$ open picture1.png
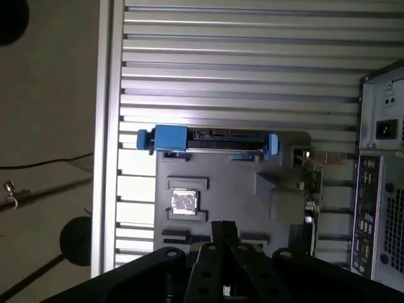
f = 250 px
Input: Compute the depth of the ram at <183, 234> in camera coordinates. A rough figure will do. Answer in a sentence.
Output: The z-distance from the camera to the ram at <183, 234> is 34 centimeters.
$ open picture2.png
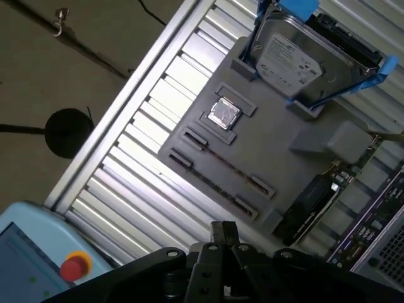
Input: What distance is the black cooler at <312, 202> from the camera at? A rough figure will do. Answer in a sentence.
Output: The camera sees the black cooler at <312, 202> at a depth of 28 centimeters.
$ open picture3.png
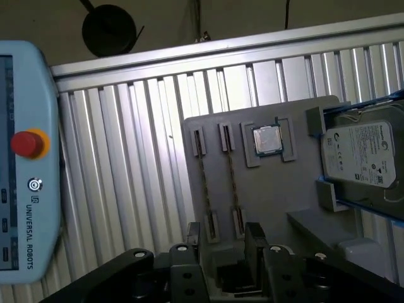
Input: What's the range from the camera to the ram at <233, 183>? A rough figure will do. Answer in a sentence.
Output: The distance between the lens and the ram at <233, 183> is 32 centimeters.
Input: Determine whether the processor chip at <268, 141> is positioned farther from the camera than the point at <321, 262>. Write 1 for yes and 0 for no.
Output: 1
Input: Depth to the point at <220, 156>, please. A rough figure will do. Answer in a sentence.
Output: The point at <220, 156> lies at roughly 32 centimeters from the camera.
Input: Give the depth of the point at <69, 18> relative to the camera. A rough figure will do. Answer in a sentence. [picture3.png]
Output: From where the picture was taken, the point at <69, 18> is about 113 centimeters away.
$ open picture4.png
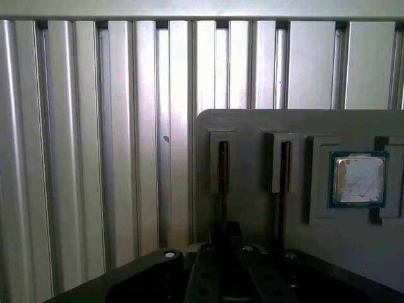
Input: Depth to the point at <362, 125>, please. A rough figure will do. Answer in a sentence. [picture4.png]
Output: Seen from the camera, the point at <362, 125> lies at a depth of 16 centimeters.
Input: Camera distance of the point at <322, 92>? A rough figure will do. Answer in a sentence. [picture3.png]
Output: The distance between the lens and the point at <322, 92> is 33 centimeters.
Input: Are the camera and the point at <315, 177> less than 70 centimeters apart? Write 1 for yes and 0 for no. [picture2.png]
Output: 1
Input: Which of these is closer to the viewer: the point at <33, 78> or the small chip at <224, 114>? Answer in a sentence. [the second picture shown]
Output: Looking at the point at <33, 78> and the small chip at <224, 114>, what sits nearer the lens is the small chip at <224, 114>.
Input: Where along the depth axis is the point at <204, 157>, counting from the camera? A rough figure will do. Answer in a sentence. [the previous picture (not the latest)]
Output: The scene depth at the point at <204, 157> is 32 centimeters.
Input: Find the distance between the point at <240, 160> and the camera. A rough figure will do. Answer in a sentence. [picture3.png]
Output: The range from the camera to the point at <240, 160> is 32 centimeters.
